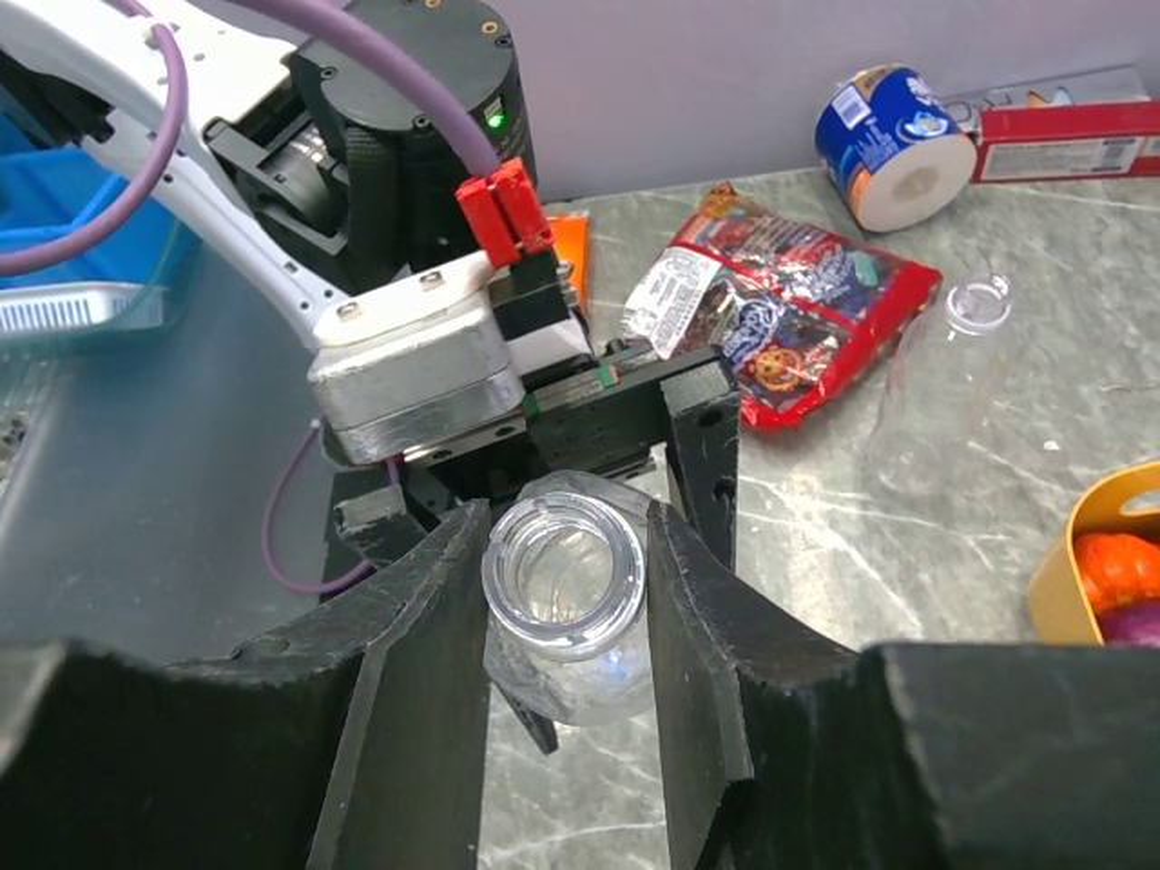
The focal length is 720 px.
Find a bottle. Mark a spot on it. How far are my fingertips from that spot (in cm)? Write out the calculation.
Where the fingertips would meet: pixel (568, 519), depth: about 14.9 cm
Bottle: pixel (948, 367), depth: about 40.9 cm
Forward = object depth - fingertip depth = 40.9 - 14.9 = 26.0 cm
Right of the fingertips: about 21.1 cm
Down from the fingertips: about -5.5 cm
Straight-line distance = sqrt(forward^2 + right^2 + down^2) = sqrt(26.0^2 + 21.1^2 + (-5.5)^2) = 33.9 cm
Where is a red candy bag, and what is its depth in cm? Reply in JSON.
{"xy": [800, 303], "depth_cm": 58.3}
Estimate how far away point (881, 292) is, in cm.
58.2
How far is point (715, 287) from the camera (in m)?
0.603
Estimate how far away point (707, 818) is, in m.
0.068
